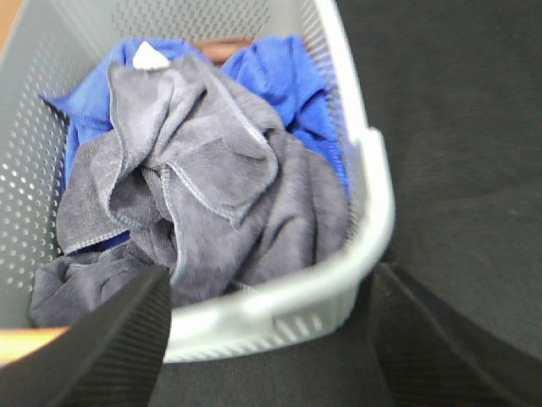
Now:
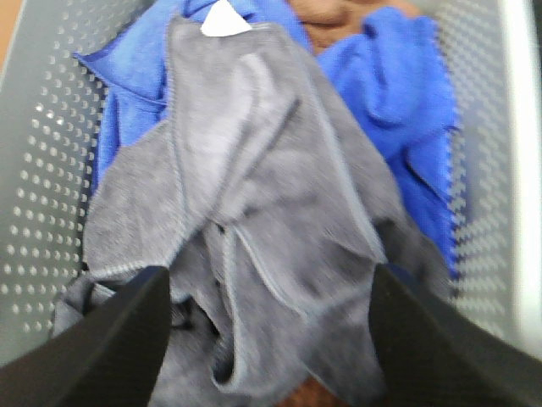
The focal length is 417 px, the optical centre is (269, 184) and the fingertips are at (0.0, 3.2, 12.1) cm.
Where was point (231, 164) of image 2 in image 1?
[160, 128]
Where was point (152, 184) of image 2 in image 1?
[102, 154]
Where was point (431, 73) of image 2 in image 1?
[302, 64]
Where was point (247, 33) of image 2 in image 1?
[167, 63]
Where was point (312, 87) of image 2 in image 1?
[214, 77]
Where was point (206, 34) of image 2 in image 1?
[136, 68]
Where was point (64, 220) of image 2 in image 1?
[38, 225]
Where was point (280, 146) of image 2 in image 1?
[196, 116]
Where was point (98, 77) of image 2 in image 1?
[61, 112]
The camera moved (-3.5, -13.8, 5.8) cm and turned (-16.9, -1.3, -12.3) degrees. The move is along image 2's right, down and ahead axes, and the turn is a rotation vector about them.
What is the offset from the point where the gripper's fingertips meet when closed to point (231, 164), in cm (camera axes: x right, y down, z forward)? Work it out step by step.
Match in image 1: (160, 128)
Lens distortion: small
Corrected for the turn = (160, 128) rotated by (16.9, 1.3, 12.3) degrees = (190, -29)
Parallax in y = -29 − 164 = -193 px
Pixels from centre = -29 − 184 = -213 px
Depth = (focal length × move down − pixels from centre × move ahead) ÷ parallax = (417 × (-13.8) − (-213) × 5.8) ÷ (-193) = (-5754.6 − (-1235.4)) ÷ (-193) = -4519.2 ÷ (-193) = 23.4 cm
Right of the camera = (x − centre x) × depth ÷ focal length = (231 − 269) × 23.4 ÷ 417 = -2.1 cm
Down from the camera = (y − centre y) × depth ÷ focal length = (164 − 184) × 23.4 ÷ 417 = -1.1 cm
From the fingertips = (right, down, depth) − fingertips = (-2.1, -1.1, 23.4) − (0.0, 3.2, 12.1) = (-2.1, -4.3, 11.3) cm
Between the fingers? no
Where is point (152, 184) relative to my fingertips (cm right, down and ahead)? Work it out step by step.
Match in image 1: (102, 154)
Lens distortion: small
Corrected for the turn = (102, 154) rotated by (16.9, 1.3, 12.3) degrees = (125, -12)
Parallax in y = -12 − 184 = -196 px
Pixels from centre = -12 − 184 = -196 px
Depth = (focal length × move down − pixels from centre × move ahead) ÷ parallax = (417 × (-13.8) − (-196) × 5.8) ÷ (-196) = (-5754.6 − (-1136.8)) ÷ (-196) = -4617.8 ÷ (-196) = 23.6 cm
Right of the camera = (x − centre x) × depth ÷ focal length = (152 − 269) × 23.6 ÷ 417 = -6.6 cm
Down from the camera = (y − centre y) × depth ÷ focal length = (184 − 184) × 23.6 ÷ 417 = 0.0 cm
From the fingertips = (right, down, depth) − fingertips = (-6.6, 0.0, 23.6) − (0.0, 3.2, 12.1) = (-6.6, -3.2, 11.5) cm
Between the fingers? no
